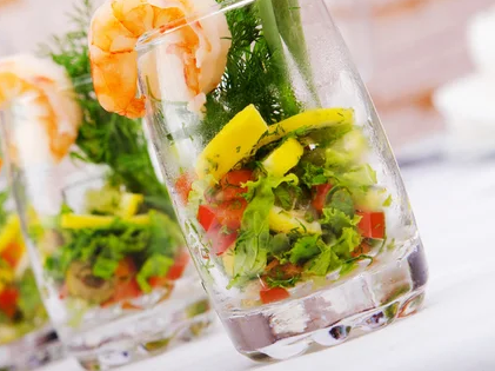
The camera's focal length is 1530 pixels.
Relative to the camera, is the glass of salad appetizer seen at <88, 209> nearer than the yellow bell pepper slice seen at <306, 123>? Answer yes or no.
no

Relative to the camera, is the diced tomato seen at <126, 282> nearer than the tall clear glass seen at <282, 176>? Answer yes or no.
no

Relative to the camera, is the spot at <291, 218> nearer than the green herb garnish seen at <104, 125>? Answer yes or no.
yes

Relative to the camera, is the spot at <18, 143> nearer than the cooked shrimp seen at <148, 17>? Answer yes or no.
no

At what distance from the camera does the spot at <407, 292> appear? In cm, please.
40.8 cm

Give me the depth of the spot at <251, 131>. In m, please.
0.389 m

